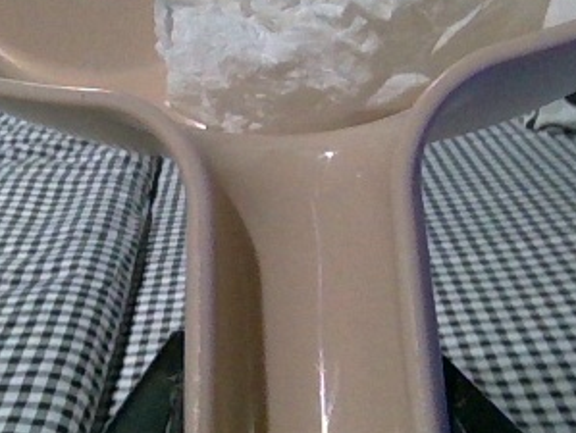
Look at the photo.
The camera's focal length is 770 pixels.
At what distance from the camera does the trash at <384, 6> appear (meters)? 0.152 meters
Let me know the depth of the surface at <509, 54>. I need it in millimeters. 95 millimeters
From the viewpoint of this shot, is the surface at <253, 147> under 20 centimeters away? yes
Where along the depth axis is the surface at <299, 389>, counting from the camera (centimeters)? 9.3 centimeters
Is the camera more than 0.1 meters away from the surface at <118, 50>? yes
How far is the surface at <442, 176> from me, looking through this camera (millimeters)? 1122 millimeters
